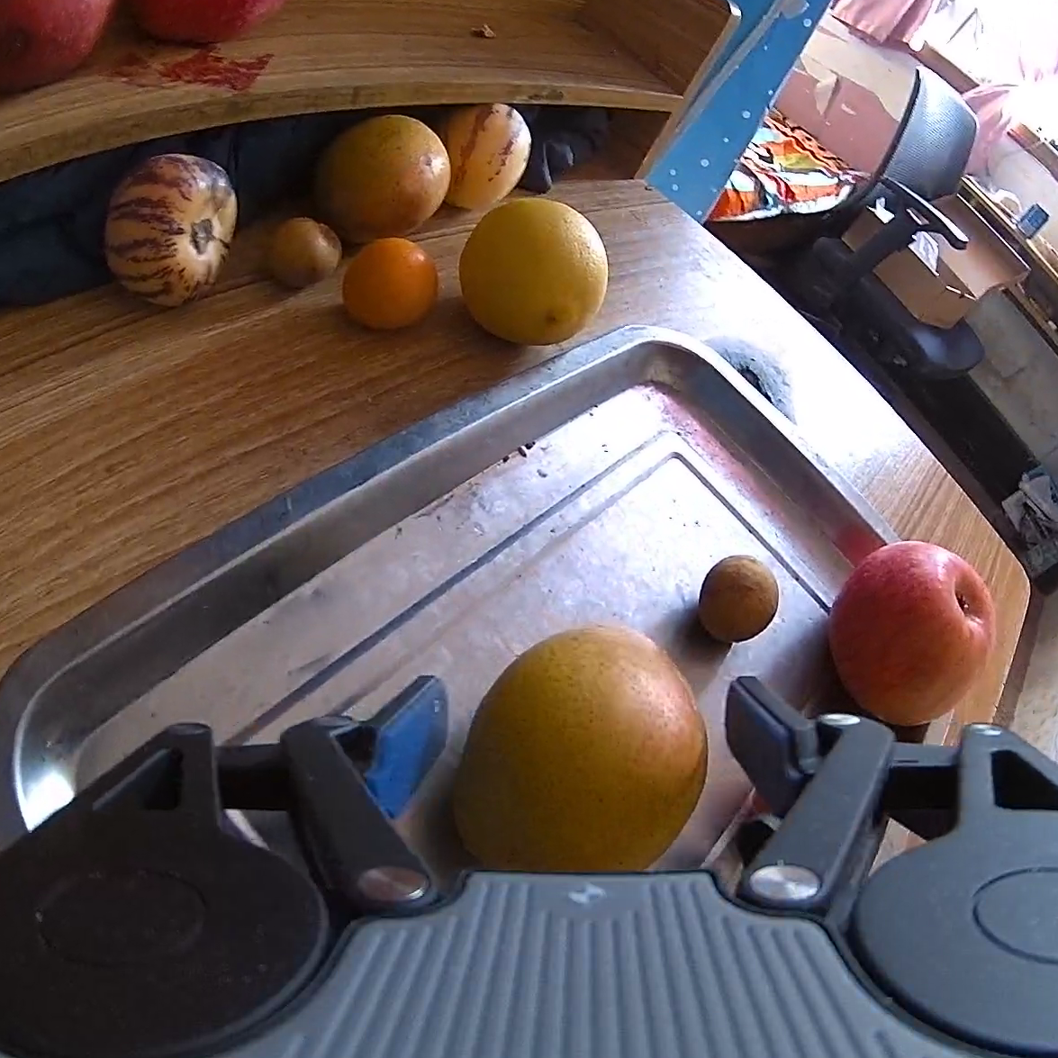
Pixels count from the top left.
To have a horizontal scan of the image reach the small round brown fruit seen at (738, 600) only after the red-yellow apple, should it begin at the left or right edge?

right

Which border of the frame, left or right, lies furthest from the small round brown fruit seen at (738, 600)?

left

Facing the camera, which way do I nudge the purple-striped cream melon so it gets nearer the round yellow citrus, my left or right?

left

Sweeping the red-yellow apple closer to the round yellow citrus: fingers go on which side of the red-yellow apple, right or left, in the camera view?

right

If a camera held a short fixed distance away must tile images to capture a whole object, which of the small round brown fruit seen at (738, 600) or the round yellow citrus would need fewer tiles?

the small round brown fruit

